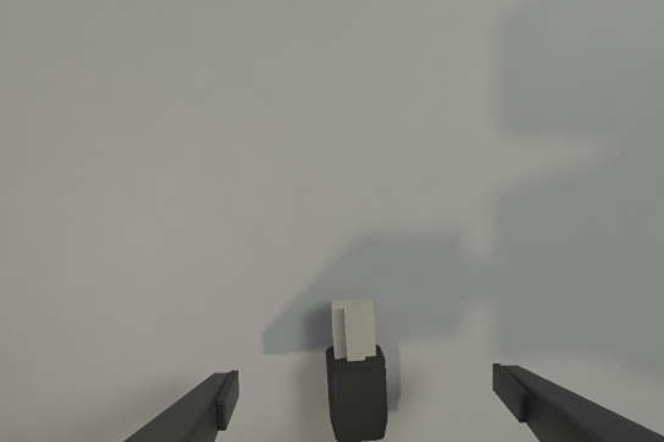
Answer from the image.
Q: in the tool frame, how should the end effector translate to align with point [488, 73]?
1) 1.4 inches to the left; 3.2 inches down
2) 1.4 inches to the right; 3.2 inches up
3) 1.4 inches to the right; 3.2 inches down
4) 1.4 inches to the left; 3.2 inches up
2

Gripper pointing at point [367, 125] with under 2 inches of offset from its axis?
1) No
2) Yes
1

In gripper-forward terms, how far away is point [488, 73] from the tips in inches?
0.8 inches.

Still short of point [367, 125] after the jaws advance 2 inches straight ahead?
1) No
2) Yes
1

